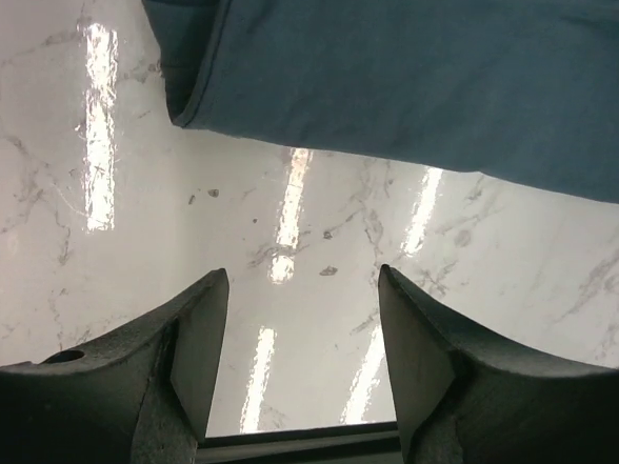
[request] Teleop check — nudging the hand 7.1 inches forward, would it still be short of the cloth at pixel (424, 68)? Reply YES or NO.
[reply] NO
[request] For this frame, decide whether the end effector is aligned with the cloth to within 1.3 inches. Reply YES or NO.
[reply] NO
